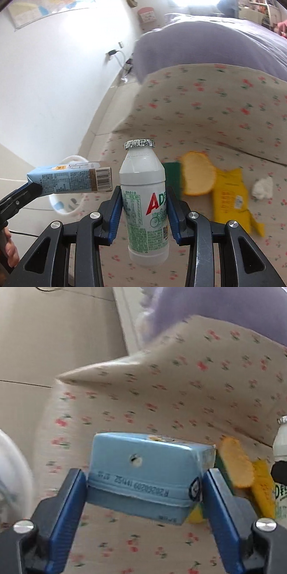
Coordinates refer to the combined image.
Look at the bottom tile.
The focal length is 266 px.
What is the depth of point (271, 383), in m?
0.330
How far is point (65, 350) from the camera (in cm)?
83.3
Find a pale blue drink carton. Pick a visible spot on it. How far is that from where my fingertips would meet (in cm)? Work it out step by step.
Where the fingertips would meet: pixel (143, 478), depth ~ 13.1 cm
Pale blue drink carton: pixel (150, 472), depth ~ 10.4 cm
Forward = object depth - fingertip depth = 10.4 - 13.1 = -2.7 cm
Right of the fingertips ~ 0.3 cm
Down from the fingertips ~ -1.0 cm
Total distance = sqrt(forward**2 + right**2 + down**2) = sqrt((-2.7)**2 + 0.3**2 + (-1.0)**2) = 2.9 cm
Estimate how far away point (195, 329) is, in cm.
31.0
